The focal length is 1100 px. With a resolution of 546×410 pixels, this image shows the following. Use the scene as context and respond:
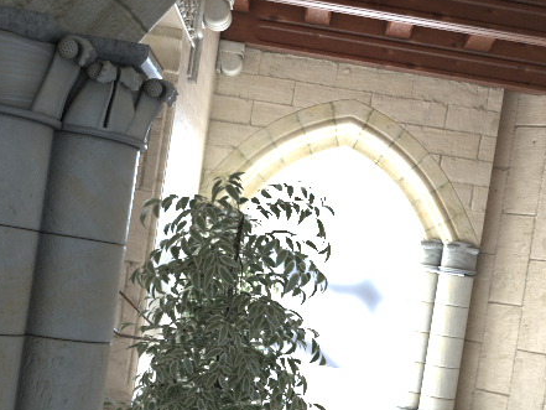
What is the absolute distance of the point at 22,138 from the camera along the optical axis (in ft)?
7.84

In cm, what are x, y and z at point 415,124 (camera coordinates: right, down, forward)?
(106, -59, 821)

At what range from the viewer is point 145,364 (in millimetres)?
6455

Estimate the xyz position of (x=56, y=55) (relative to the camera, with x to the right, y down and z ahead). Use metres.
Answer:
(-0.46, -0.32, 2.45)

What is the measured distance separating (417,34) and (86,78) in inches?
231

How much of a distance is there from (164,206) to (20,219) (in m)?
1.39

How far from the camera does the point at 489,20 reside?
662cm

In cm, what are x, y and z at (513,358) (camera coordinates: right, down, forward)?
(179, 114, 801)

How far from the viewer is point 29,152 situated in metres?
2.40

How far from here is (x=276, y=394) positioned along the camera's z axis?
374 centimetres

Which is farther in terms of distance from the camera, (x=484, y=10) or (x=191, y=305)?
(x=484, y=10)

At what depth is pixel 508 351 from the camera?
8.04 meters

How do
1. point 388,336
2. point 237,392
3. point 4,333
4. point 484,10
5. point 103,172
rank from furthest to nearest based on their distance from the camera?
point 388,336 > point 484,10 > point 237,392 > point 103,172 > point 4,333

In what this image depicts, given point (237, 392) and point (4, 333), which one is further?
point (237, 392)

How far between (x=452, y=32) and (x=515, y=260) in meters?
1.73

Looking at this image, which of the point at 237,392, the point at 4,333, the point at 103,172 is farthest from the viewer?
the point at 237,392

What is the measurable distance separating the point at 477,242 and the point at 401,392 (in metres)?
1.28

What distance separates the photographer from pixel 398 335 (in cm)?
995

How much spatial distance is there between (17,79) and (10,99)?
0.15ft

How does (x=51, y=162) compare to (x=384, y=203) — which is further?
(x=384, y=203)

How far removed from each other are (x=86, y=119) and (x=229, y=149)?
5.72 metres

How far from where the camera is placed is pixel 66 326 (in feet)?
8.18

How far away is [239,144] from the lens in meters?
8.23
